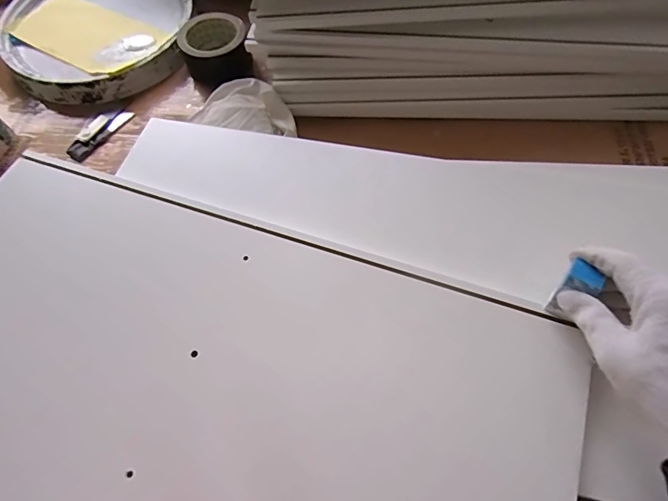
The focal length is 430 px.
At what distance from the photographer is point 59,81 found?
1.950ft

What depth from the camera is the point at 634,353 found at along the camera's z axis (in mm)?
270

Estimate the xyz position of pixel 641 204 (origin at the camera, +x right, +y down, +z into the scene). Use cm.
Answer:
(31.4, -4.7, 42.6)

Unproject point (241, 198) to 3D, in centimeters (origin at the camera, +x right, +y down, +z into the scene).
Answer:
(-10.7, -6.1, 50.3)

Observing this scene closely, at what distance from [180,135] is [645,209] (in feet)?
1.627

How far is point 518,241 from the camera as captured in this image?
509mm

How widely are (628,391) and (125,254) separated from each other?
19.30 inches

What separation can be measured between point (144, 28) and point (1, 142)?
293 millimetres

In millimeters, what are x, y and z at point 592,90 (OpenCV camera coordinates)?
(330, -204, 533)

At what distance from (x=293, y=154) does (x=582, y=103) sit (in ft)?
1.248

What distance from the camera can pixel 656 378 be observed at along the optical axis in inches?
10.02

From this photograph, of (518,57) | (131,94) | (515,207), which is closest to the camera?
(515,207)

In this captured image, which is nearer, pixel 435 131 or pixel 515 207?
pixel 515 207

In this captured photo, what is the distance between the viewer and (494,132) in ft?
1.978

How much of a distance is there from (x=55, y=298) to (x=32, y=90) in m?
0.334

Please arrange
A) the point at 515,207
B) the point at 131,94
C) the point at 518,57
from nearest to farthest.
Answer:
the point at 515,207
the point at 518,57
the point at 131,94

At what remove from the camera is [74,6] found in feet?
2.228

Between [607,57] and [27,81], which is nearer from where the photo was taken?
[607,57]

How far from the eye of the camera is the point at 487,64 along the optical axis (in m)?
0.565

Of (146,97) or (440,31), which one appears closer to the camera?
(440,31)

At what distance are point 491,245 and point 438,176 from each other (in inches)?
4.33

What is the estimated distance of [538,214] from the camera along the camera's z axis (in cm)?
49.1

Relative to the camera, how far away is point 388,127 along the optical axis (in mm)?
625
